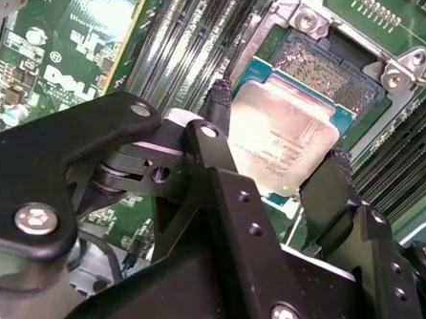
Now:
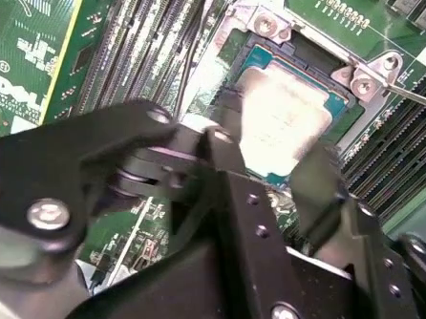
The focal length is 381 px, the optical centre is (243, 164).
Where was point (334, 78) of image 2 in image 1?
[366, 73]
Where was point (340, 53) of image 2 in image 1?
[373, 48]
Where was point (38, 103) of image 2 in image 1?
[85, 92]
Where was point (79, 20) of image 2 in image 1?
[141, 14]
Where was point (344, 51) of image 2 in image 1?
[376, 47]
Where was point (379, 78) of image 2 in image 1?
[408, 73]
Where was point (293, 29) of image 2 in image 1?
[331, 25]
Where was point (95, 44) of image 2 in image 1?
[146, 36]
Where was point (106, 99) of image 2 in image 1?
[150, 89]
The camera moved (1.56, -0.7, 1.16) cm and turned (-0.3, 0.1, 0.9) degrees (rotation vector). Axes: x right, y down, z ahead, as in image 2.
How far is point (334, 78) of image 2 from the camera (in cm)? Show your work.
In image 1: (366, 73)
Lens distortion: small
Without the rotation = (366, 73) rotated by (0.3, -0.1, -0.9) degrees = (364, 69)
Shift in x = 364 - 334 = 30 px
Pixels from centre = 364 - 243 = 121 px
Depth = (focal length * move right - pixels from centre * move ahead) / shift = (381 * 1.56 - 121 * 1.16) / 30 = (594.36 - 140.36) / 30 = 454 / 30 = 15.1 cm
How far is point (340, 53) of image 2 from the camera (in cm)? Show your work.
In image 1: (373, 48)
Lens distortion: small
Without the rotation = (373, 48) rotated by (0.3, -0.1, -0.9) degrees = (371, 44)
Shift in x = 371 - 340 = 31 px
Pixels from centre = 371 - 243 = 128 px
Depth = (focal length * move right - pixels from centre * move ahead) / shift = (381 * 1.56 - 128 * 1.16) / 31 = (594.36 - 148.48) / 31 = 445.88 / 31 = 14.4 cm
